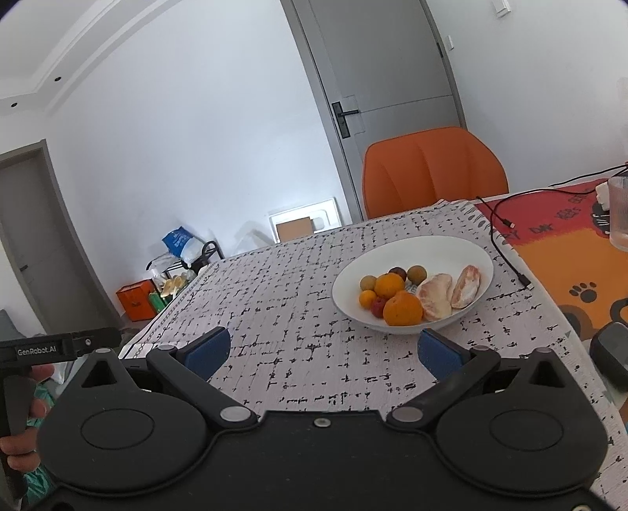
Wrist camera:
1. For this image, determine the depth of the patterned tablecloth at x=283, y=299. In mm, please. Leave out the unit.
459
2. Find the distance between the orange mat at x=569, y=252 and the camera. In mm, please. Leave out the unit.
323
3. How far away from the viewer does the white bowl at x=463, y=252 sit, in mm? Leave out the unit.
364
